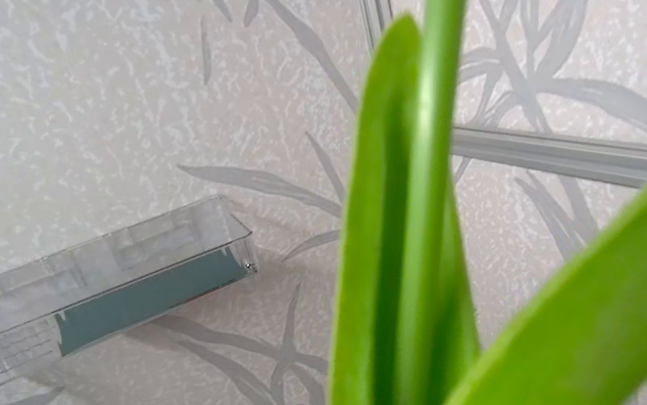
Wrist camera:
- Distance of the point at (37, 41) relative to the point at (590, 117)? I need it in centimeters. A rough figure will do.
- roughly 61 cm
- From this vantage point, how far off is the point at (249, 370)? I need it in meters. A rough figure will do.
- It's about 0.80 m away.
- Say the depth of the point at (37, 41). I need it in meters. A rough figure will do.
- 0.63 m.
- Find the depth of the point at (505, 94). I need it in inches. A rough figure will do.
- It's about 25 in away.
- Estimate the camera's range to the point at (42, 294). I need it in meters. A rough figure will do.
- It's about 0.66 m away.
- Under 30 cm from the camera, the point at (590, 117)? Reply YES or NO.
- NO
